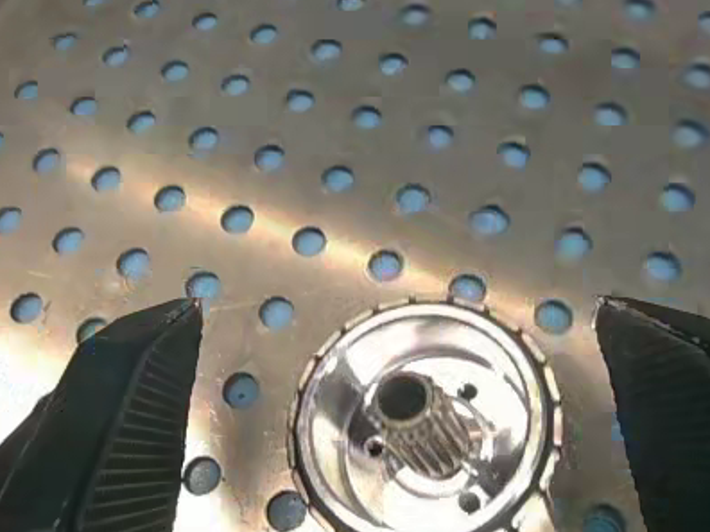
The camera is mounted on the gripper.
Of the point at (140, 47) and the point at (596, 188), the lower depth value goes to the point at (596, 188).
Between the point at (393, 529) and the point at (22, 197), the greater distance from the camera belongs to the point at (22, 197).
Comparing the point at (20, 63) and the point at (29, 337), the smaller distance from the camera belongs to the point at (29, 337).
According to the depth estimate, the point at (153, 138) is 17.1 cm from the camera.
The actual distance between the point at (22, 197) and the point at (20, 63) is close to 4.5 cm.
